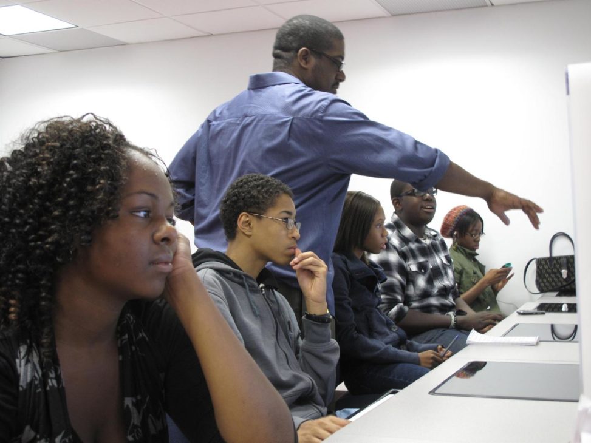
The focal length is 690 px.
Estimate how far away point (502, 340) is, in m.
1.933
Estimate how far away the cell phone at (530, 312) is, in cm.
272.1
